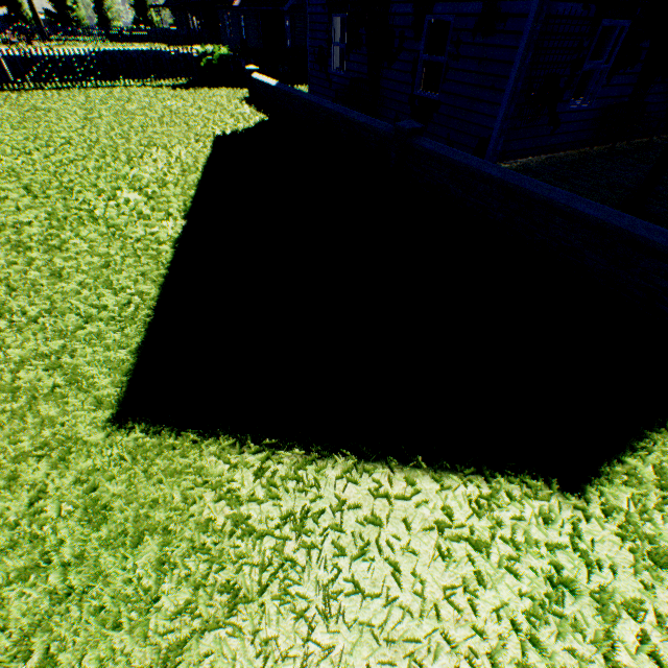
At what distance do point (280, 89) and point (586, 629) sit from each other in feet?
44.0

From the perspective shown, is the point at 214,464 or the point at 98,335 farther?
the point at 98,335

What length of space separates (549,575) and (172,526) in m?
2.39

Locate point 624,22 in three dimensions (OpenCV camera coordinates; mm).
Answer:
(6252, -6701, 7184)

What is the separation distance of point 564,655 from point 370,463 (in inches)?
56.3

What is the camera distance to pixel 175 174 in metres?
6.91

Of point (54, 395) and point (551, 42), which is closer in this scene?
point (54, 395)

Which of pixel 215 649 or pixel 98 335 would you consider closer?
pixel 215 649

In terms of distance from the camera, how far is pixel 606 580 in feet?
6.73

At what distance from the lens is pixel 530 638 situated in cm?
182

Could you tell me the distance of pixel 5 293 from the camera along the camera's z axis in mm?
3861

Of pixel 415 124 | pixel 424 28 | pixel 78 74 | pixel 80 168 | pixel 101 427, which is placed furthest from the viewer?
pixel 78 74

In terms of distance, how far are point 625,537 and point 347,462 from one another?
1876 mm

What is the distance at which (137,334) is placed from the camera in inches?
137

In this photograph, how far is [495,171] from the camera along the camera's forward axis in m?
5.04

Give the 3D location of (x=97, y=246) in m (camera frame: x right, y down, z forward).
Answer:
(-3.31, -1.22, 4.68)

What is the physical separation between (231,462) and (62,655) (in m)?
1.21

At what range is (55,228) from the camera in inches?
200

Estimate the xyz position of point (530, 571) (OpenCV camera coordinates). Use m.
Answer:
(1.22, 1.48, 2.08)

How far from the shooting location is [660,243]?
355cm

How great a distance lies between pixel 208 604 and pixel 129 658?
41cm

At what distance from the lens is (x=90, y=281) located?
4.10 metres

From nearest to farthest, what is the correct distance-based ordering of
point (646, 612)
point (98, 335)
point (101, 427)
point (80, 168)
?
point (646, 612), point (101, 427), point (98, 335), point (80, 168)
